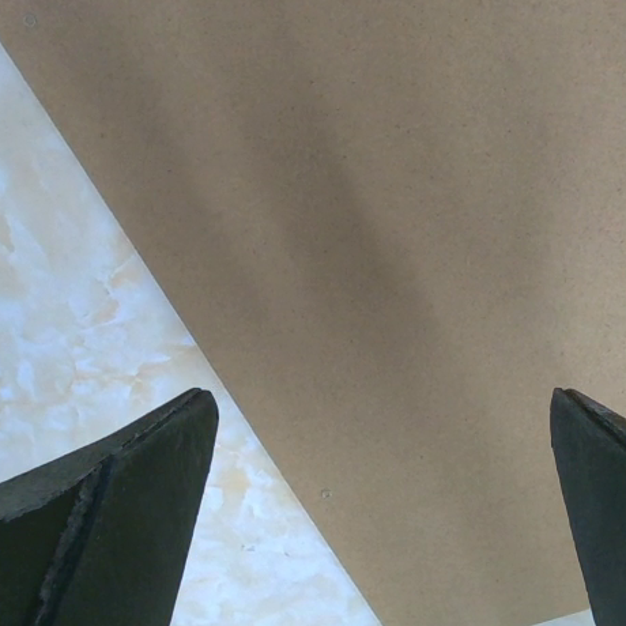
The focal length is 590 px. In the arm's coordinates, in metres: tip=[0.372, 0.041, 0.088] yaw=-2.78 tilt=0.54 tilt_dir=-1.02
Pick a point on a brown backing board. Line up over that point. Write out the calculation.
Brown backing board: at (470, 202)
Spot straight below the gripper: (403, 311)
Gap right in the image ~ 0.022 m
Gap up in the image ~ 0.040 m
Image right, in the arm's axes = (cos(yaw), sin(yaw)) = (cos(-2.78), sin(-2.78)) = (-0.935, -0.354)
Image up, in the arm's axes = (-sin(yaw), cos(yaw)) = (0.354, -0.935)
Move = gap right * image right + gap up * image up = 0.022 * (-0.935, -0.354) + 0.040 * (0.354, -0.935) = (-0.006, -0.045) m
Goal = tip + move = (0.372, 0.041) + (-0.006, -0.045) = (0.366, -0.004) m
Distance to move = sqrt((-0.006)**2 + (-0.045)**2) = 0.045 m
Lined up already (within 0.02 m)? 0.045 >= 0.02, so no
